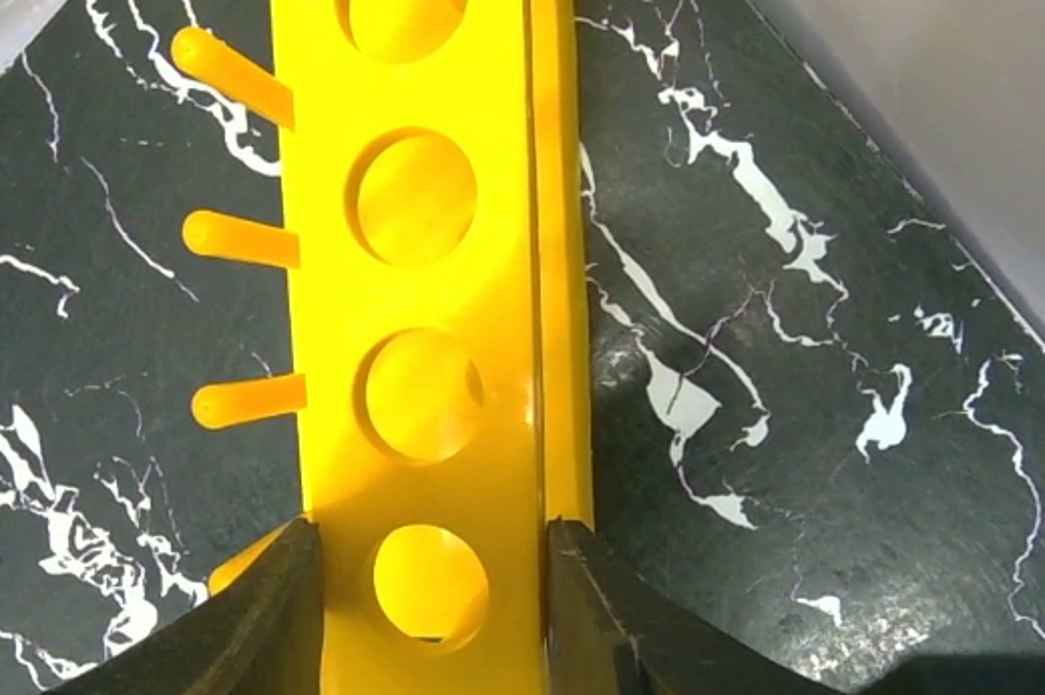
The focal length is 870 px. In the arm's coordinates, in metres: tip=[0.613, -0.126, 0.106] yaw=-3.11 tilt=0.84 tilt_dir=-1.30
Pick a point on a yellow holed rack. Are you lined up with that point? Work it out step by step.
Yellow holed rack: at (416, 97)
Going straight down, the gripper lands at: (405, 525)
Offset right in the image ~ 0.003 m
Offset up in the image ~ 0.071 m
Image right, in the arm's axes = (cos(yaw), sin(yaw)) = (cos(-3.11), sin(-3.11)) = (-1.000, -0.032)
Image up, in the arm's axes = (-sin(yaw), cos(yaw)) = (0.032, -1.000)
Move = offset right * image right + offset up * image up = 0.003 * (-1.000, -0.032) + 0.071 * (0.032, -1.000) = (-0.001, -0.071) m
Goal = tip + move = (0.613, -0.126) + (-0.001, -0.071) = (0.612, -0.197) m
Distance to move = sqrt((-0.001)**2 + (-0.071)**2) = 0.071 m
Lined up (within 0.02 m)? 0.071 >= 0.02, so no
